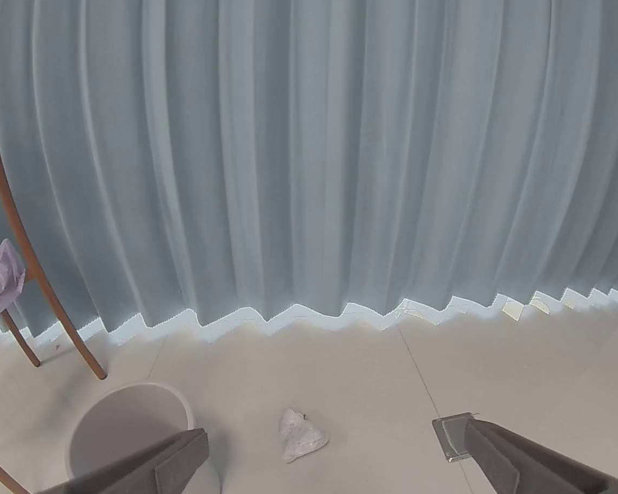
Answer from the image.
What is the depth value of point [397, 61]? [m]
about 0.625 m

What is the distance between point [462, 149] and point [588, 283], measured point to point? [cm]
about 93.1 cm

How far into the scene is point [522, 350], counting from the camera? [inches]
about 28.4 in

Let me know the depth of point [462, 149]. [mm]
about 717 mm

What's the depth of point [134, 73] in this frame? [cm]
about 64.0 cm

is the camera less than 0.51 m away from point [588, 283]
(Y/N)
N

